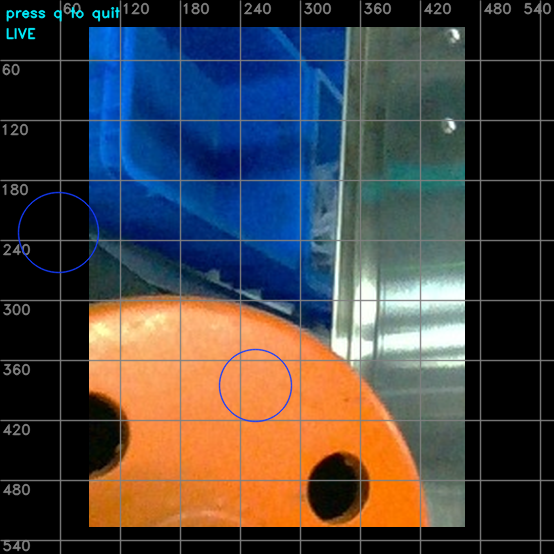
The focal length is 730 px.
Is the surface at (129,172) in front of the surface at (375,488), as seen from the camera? no
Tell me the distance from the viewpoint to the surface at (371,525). roughly 3.1 inches
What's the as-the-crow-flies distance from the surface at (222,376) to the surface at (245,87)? roughly 45.8 inches
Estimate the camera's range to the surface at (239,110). roughly 47.7 inches
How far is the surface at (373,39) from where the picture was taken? roughly 19.6 inches
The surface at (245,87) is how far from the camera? roughly 47.3 inches
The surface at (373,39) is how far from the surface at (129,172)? roughly 13.9 inches
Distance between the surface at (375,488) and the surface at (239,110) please roughly 46.0 inches
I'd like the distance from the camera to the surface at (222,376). roughly 3.1 inches
